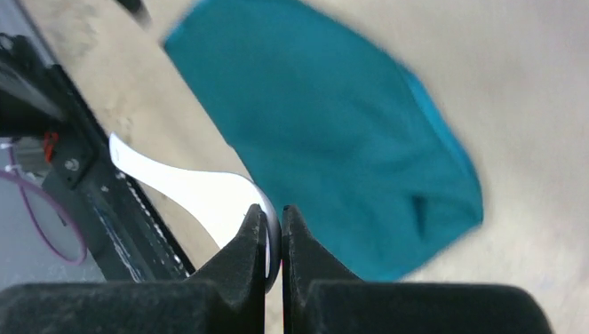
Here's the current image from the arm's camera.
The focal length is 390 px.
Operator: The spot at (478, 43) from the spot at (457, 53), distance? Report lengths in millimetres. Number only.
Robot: 12
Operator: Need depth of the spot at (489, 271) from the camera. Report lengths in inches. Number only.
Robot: 9.8
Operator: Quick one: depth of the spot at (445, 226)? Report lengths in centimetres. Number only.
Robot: 23.8
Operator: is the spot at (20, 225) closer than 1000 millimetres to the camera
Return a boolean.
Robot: True
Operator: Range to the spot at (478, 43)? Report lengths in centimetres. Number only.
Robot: 23.9
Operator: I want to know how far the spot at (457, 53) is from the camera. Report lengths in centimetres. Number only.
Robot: 24.5
